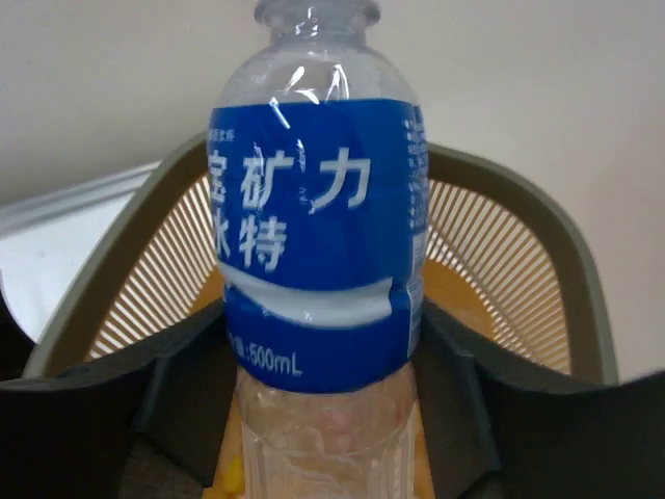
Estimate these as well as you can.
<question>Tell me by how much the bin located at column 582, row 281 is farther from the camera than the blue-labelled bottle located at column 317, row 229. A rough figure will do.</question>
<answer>122 millimeters</answer>
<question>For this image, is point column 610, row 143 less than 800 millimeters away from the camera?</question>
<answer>yes</answer>
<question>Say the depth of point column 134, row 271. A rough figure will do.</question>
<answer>225 millimeters</answer>
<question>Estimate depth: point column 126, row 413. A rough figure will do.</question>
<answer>67 millimeters</answer>
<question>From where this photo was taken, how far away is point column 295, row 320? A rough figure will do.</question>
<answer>103 millimeters</answer>
